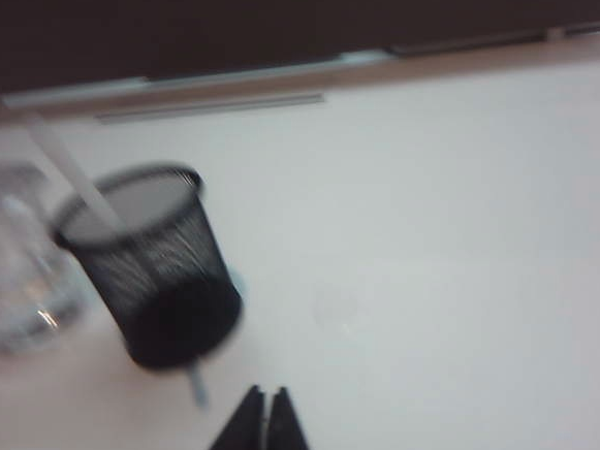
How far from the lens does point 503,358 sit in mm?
260

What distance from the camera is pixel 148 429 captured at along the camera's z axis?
27.1 cm

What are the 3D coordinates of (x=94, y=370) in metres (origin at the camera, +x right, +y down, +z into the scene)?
(-0.136, 0.096, 0.318)

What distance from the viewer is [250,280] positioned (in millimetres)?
358

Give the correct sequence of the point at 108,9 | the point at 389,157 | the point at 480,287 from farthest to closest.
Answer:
the point at 108,9 > the point at 389,157 > the point at 480,287

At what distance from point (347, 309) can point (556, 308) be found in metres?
0.13

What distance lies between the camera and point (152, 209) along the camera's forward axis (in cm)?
29.2

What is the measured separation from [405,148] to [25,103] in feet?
2.58

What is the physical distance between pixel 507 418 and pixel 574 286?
107 millimetres

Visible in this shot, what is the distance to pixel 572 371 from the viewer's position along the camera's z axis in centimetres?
24.6

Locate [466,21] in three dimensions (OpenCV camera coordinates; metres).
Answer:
(0.240, -0.294, 0.674)

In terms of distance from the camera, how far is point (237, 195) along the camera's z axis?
47.0cm

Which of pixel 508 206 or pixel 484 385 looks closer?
pixel 484 385

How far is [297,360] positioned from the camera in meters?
0.29

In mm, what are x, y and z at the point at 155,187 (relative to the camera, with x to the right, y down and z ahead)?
(-93, -24, 306)

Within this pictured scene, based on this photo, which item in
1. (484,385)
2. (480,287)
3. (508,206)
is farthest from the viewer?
(508,206)

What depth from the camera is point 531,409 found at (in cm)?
23.4

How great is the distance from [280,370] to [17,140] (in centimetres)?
66.7

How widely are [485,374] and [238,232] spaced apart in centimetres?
23.6

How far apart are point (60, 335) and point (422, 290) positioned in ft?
0.86

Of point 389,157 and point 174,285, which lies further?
point 389,157

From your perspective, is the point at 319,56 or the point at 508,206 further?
the point at 319,56

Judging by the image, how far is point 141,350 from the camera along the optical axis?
0.31 m
